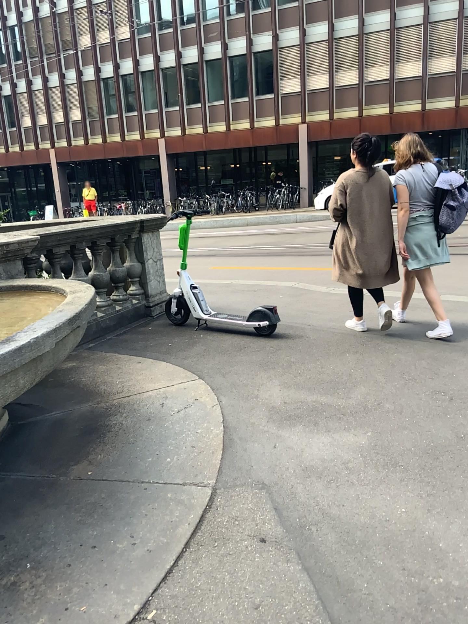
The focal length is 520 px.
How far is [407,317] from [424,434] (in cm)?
211

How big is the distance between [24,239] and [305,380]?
2.30 m

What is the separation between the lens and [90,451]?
9.18ft

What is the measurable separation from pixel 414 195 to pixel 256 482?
2.87 meters

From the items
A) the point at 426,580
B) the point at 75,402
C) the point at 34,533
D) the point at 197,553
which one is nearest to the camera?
the point at 426,580

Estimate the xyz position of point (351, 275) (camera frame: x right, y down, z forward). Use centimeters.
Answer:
(101, -25, 445)

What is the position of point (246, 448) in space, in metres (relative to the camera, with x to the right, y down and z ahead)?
(0.07, 0.76, 2.76)

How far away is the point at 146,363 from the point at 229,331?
0.94 meters

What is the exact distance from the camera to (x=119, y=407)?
10.9ft

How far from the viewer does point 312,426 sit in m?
2.93

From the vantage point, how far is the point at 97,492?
2428mm

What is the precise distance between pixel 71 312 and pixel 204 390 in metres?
1.21

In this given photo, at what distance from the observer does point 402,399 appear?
317 centimetres

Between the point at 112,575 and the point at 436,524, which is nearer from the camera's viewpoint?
the point at 112,575

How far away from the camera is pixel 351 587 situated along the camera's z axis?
5.95 feet

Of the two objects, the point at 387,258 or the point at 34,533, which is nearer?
the point at 34,533

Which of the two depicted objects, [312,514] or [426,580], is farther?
[312,514]

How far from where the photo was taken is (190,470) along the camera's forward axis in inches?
101

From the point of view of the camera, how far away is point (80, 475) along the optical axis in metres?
2.57

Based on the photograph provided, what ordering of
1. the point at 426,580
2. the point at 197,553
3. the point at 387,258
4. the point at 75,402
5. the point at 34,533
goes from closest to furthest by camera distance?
the point at 426,580 < the point at 197,553 < the point at 34,533 < the point at 75,402 < the point at 387,258

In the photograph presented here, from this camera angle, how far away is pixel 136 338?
15.3 feet

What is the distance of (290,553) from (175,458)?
884mm

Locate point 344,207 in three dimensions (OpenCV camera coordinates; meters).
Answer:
(0.91, -0.81, 4.29)
